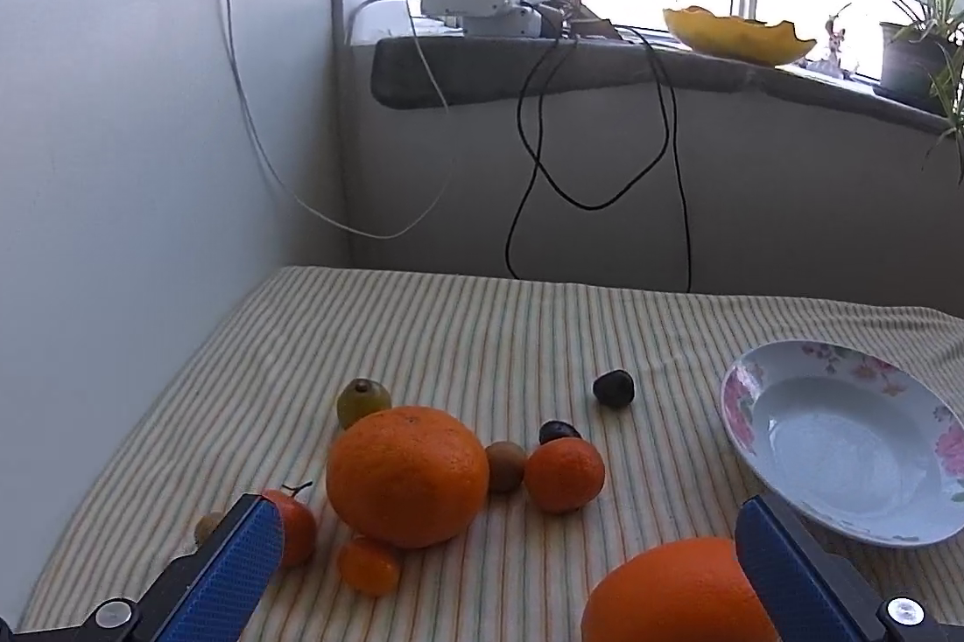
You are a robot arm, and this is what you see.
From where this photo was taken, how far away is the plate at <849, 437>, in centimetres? 28.8 centimetres
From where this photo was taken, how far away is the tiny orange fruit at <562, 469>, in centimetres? 24.3 centimetres
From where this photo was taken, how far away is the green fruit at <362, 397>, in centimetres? 29.3 centimetres
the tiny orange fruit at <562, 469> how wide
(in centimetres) 3.7 centimetres
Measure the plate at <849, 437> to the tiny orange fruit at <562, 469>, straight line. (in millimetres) 196 millimetres
